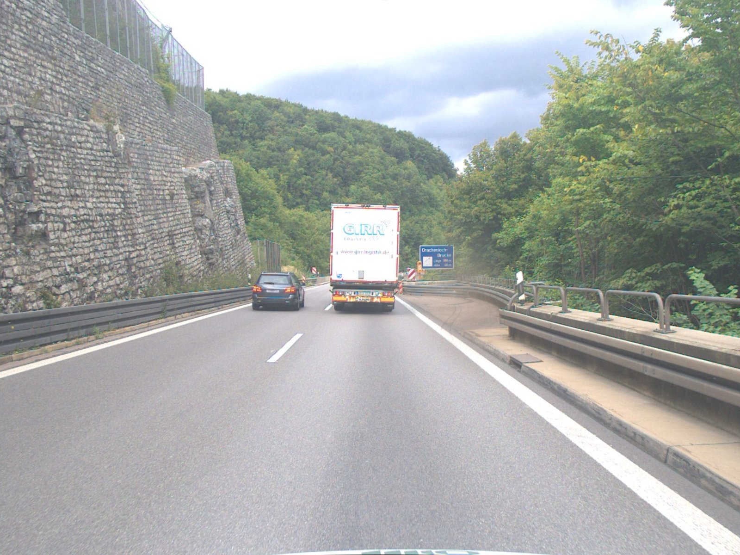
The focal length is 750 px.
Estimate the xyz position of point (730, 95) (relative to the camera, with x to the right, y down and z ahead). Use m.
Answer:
(7.65, -3.68, 15.71)

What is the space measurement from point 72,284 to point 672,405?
13884 millimetres

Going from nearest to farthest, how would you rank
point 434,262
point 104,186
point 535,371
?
point 535,371 < point 104,186 < point 434,262

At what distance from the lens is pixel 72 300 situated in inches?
678

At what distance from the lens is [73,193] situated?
18.6 metres

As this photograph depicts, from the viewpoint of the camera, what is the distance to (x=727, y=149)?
15160 mm

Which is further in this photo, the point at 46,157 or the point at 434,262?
the point at 434,262

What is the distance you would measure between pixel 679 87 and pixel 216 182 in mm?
31452

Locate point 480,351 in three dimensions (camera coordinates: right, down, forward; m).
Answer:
(2.20, 1.40, 14.77)

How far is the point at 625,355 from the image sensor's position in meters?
8.80

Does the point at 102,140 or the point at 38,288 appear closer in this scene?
the point at 38,288

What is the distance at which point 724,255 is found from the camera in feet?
51.9

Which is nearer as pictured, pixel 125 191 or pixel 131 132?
pixel 125 191

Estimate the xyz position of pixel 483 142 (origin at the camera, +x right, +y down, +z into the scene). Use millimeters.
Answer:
(8717, -9959, 57406)

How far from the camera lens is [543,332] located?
12795 mm

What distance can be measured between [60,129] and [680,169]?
15.0 m

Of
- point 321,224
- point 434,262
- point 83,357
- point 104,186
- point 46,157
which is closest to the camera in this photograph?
point 83,357

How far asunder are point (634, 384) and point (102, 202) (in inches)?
645

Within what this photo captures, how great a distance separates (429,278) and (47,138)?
47402 millimetres

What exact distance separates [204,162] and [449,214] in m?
19.9

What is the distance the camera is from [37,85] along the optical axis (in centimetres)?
1970

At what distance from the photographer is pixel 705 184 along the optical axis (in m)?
15.1

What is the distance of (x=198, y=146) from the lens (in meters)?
44.2
